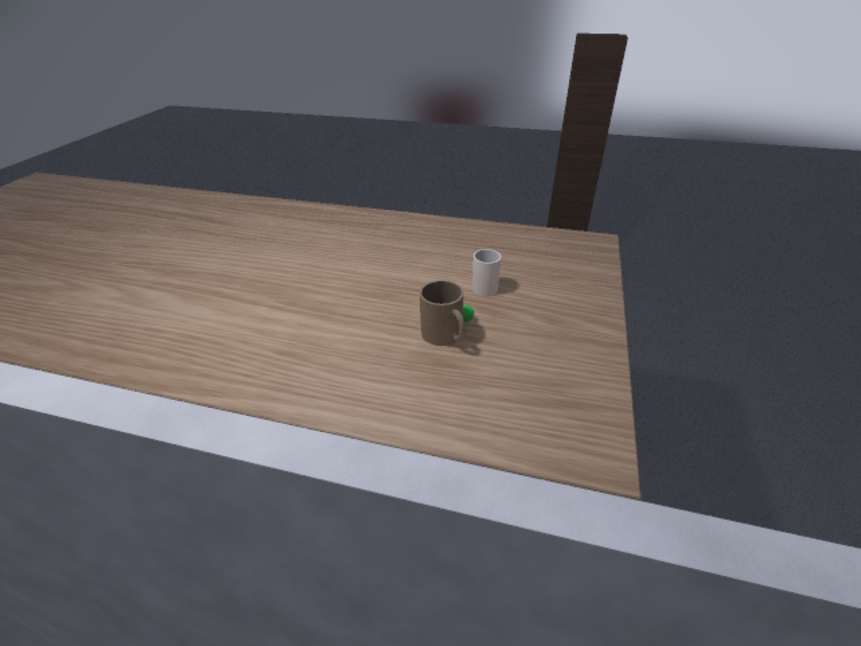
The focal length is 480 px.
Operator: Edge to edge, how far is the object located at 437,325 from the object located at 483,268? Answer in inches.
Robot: 4
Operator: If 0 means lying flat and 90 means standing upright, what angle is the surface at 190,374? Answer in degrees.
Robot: 0
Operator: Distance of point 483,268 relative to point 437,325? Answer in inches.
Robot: 7
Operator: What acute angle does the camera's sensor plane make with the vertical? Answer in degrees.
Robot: 38
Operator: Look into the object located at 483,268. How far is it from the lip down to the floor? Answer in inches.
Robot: 3
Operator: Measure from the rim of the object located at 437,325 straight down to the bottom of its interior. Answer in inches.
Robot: 3
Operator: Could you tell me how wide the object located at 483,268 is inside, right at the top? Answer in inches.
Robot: 2
